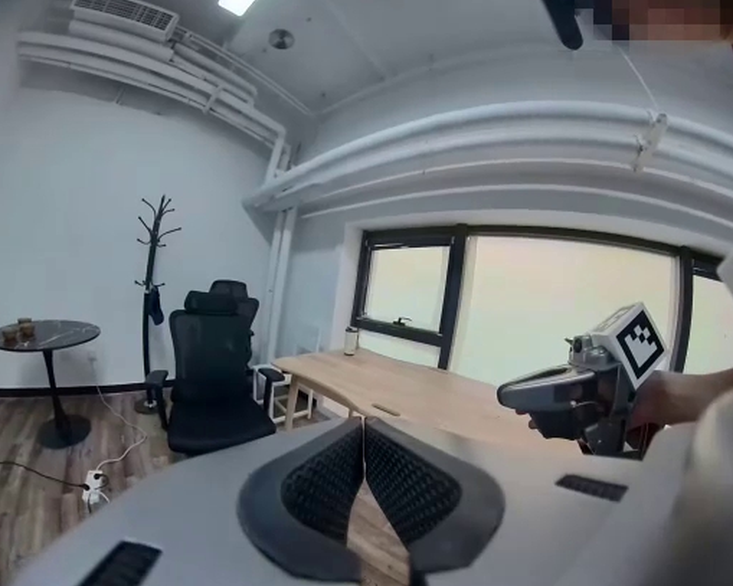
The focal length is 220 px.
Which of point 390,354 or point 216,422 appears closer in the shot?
point 216,422

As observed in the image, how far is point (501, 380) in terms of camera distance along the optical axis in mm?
1301

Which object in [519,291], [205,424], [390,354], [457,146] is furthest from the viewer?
[390,354]

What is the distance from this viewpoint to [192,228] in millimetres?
1665

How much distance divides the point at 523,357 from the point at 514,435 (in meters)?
0.878

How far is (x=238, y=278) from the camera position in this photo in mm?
2098

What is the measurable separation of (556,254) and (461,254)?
0.666 metres

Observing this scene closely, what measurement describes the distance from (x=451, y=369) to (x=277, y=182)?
6.695 ft

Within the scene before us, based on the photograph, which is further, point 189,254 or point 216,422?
point 189,254

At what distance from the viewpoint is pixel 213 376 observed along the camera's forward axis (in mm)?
1057

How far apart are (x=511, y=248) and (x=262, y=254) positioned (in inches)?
94.30

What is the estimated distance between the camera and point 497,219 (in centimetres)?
132.4

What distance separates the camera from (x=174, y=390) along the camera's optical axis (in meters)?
0.880

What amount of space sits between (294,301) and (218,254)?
91.0 centimetres

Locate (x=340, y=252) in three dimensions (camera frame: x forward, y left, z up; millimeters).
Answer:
(1873, 224, 353)

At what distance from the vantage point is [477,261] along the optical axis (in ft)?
4.946

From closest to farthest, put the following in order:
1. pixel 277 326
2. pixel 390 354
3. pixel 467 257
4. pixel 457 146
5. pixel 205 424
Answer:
pixel 205 424 < pixel 457 146 < pixel 467 257 < pixel 390 354 < pixel 277 326

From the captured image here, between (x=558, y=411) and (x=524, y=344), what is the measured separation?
1.415 meters

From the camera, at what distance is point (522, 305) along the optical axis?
129.5 centimetres

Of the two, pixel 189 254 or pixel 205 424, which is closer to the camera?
pixel 205 424

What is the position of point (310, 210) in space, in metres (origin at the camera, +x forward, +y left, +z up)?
(2.161, 0.577, 0.857)

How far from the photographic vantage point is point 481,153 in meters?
1.037

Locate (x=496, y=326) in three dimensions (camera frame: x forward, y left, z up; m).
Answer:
(1.380, -0.908, -0.220)
